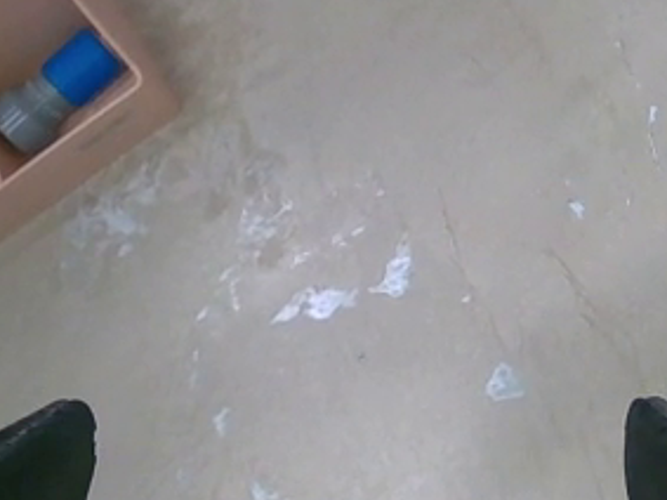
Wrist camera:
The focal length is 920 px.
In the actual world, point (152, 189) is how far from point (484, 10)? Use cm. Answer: Just about 18.5 cm.
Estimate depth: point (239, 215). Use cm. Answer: 45.1 cm.
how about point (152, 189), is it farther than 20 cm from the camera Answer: Yes
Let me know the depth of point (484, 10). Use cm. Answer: That's 43.4 cm.
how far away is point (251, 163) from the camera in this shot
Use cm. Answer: Somewhere near 45.4 cm.
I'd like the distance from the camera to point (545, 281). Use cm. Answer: Looks like 40.7 cm.
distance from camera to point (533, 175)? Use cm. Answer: About 41.6 cm.
